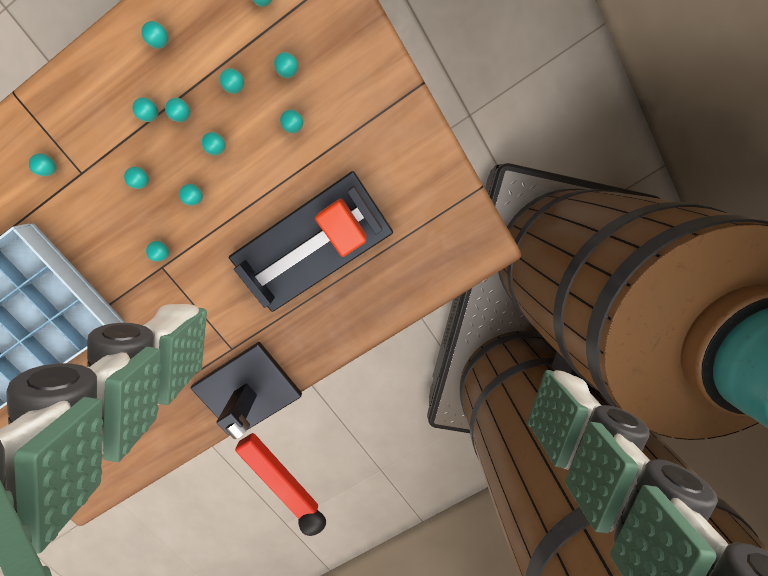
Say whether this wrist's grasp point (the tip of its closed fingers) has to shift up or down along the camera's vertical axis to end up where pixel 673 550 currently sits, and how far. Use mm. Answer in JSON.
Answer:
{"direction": "down", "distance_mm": 26}

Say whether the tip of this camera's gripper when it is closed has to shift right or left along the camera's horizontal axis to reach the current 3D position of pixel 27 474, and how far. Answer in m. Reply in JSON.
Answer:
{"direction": "left", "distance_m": 0.057}

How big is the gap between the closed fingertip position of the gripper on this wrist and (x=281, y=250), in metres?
0.406

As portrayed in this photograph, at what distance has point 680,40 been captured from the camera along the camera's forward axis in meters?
0.969

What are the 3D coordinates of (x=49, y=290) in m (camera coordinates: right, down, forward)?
(-0.429, 0.003, 0.543)

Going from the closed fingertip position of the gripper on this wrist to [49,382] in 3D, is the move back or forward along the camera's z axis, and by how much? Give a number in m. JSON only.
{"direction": "back", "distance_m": 0.061}

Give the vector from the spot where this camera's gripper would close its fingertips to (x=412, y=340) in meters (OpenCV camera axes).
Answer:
(0.100, 0.151, 1.295)

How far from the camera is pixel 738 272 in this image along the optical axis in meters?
0.614

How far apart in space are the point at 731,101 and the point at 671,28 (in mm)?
216

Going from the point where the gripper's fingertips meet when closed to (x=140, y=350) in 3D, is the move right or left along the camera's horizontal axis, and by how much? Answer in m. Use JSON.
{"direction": "left", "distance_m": 0.060}

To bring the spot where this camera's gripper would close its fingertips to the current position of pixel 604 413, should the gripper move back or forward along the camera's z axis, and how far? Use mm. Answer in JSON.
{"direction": "back", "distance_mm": 23}

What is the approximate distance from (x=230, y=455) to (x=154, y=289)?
1.210m

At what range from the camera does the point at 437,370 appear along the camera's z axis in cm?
136.2

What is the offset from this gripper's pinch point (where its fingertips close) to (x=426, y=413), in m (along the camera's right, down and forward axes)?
(0.156, 0.425, 1.384)

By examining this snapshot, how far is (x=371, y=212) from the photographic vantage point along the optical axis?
496 mm

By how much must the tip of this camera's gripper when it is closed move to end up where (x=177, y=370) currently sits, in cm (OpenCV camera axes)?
(-5.7, -0.4, -2.5)

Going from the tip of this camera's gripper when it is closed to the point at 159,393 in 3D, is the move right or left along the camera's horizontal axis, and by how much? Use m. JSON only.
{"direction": "left", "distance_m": 0.061}

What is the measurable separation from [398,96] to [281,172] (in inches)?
6.50

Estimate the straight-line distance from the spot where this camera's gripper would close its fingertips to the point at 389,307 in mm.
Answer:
425

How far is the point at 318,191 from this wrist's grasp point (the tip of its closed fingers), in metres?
0.411
